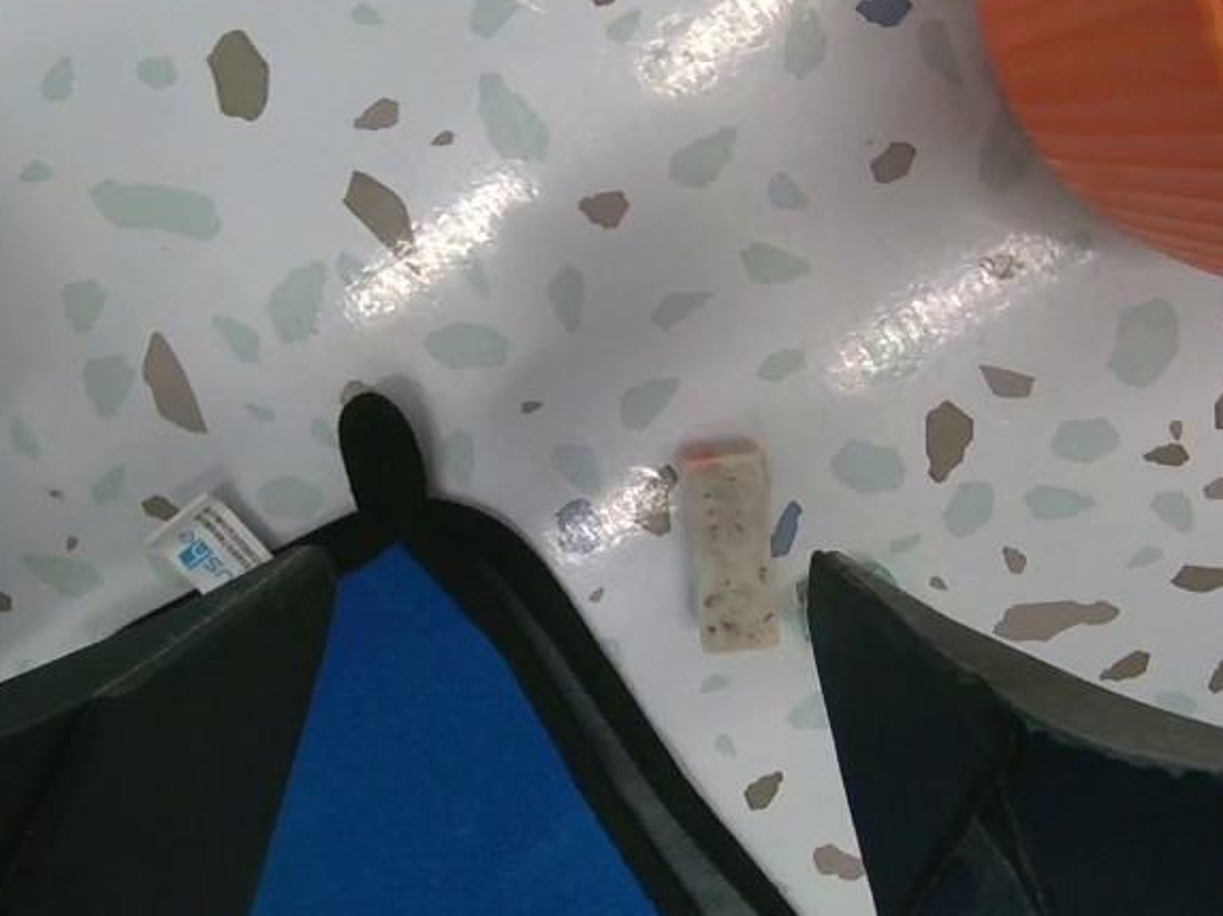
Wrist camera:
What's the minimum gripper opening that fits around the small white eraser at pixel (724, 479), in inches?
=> 0.7 in.
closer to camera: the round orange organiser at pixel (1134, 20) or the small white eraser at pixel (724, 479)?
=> The round orange organiser.
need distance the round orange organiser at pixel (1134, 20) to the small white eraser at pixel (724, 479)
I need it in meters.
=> 0.123 m.
